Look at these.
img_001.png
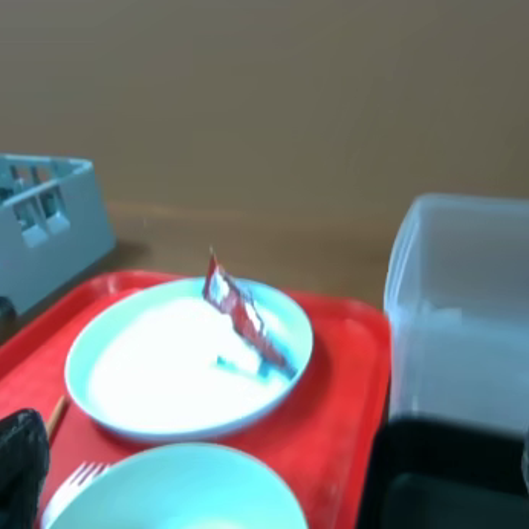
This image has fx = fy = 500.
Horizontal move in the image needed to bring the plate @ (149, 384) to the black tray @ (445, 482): right.
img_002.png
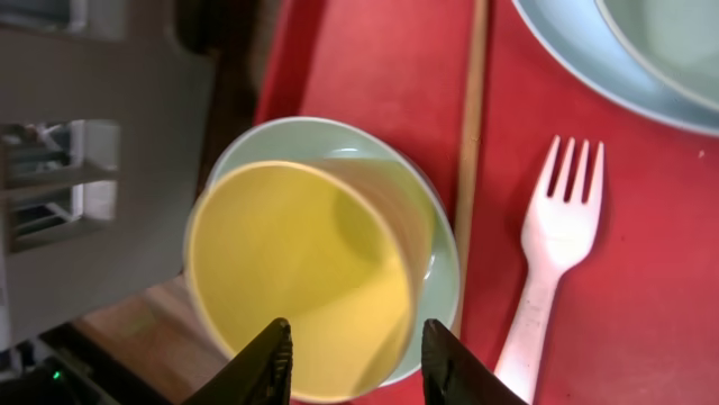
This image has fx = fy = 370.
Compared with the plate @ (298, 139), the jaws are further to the right in the image.
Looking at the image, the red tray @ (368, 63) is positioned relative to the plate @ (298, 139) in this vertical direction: up.
